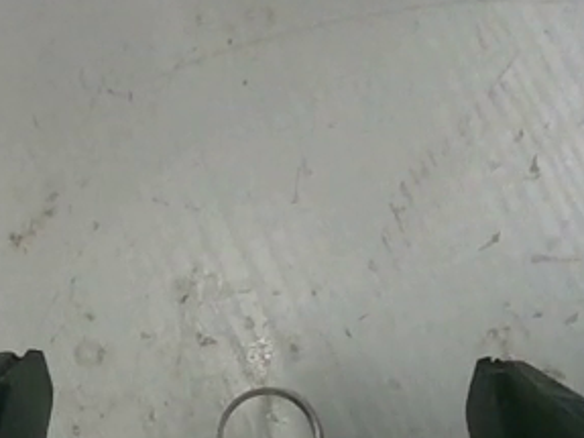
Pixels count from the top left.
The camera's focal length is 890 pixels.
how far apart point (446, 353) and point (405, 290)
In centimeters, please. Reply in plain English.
About 1.6 cm, straight-line.
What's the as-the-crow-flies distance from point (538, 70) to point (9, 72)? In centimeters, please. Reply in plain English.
14.2 cm or so.
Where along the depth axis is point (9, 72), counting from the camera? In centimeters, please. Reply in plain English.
I'd estimate 24.5 cm.
